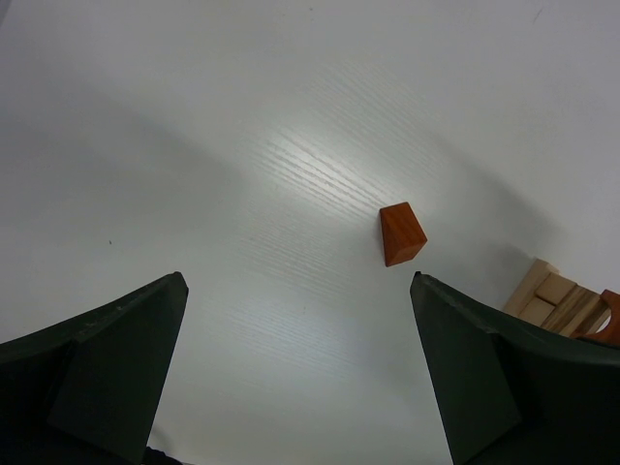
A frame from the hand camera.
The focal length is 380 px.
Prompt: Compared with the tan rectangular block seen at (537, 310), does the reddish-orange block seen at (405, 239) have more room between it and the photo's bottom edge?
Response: Yes

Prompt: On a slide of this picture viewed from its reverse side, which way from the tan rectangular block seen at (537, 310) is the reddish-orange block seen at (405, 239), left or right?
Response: Right

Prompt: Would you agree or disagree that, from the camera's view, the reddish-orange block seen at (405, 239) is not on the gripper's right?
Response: Disagree

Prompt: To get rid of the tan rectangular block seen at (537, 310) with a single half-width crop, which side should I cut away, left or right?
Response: Right

